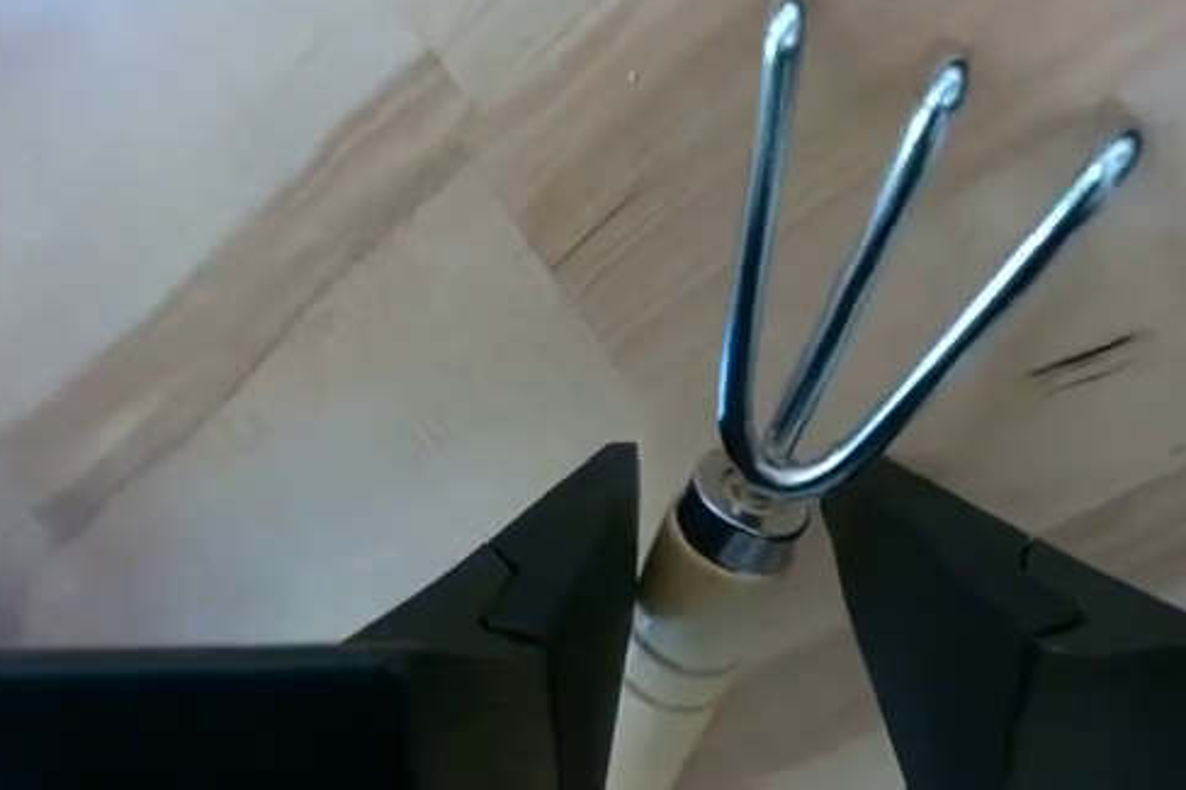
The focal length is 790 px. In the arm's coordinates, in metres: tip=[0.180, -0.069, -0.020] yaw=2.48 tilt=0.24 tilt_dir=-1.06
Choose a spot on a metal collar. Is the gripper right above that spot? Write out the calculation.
Metal collar: at (744, 528)
Where the gripper would land: (754, 478)
Gap right in the picture: about 0.002 m
Gap up in the picture: about 0.003 m
Picture right, in the arm's axes = (cos(yaw), sin(yaw)) = (cos(2.48), sin(2.48)) = (-0.789, 0.614)
Picture up, in the arm's axes = (-sin(yaw), cos(yaw)) = (-0.614, -0.789)
Move = gap right * picture right + gap up * picture up = 0.002 * (-0.789, 0.614) + 0.003 * (-0.614, -0.789) = (-0.003, -0.001) m
Goal = tip + move = (0.180, -0.069) + (-0.003, -0.001) = (0.177, -0.070) m
Distance to move = sqrt((-0.003)^2 + (-0.001)^2) = 0.003 m
Lined up (within 0.02 m)? 0.003 < 0.02, so yes
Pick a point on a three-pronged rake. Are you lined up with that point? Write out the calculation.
Three-pronged rake: at (856, 280)
Where the gripper would land: (754, 478)
Gap right in the picture: about 0.012 m
Gap up in the picture: about 0.030 m
Picture right, in the arm's axes = (cos(yaw), sin(yaw)) = (cos(2.48), sin(2.48)) = (-0.789, 0.614)
Picture up, in the arm's axes = (-sin(yaw), cos(yaw)) = (-0.614, -0.789)
Move = gap right * picture right + gap up * picture up = 0.012 * (-0.789, 0.614) + 0.030 * (-0.614, -0.789) = (-0.028, -0.016) m
Goal = tip + move = (0.180, -0.069) + (-0.028, -0.016) = (0.152, -0.085) m
Distance to move = sqrt((-0.028)^2 + (-0.016)^2) = 0.032 m
Lined up (within 0.02 m)? 0.032 >= 0.02, so no
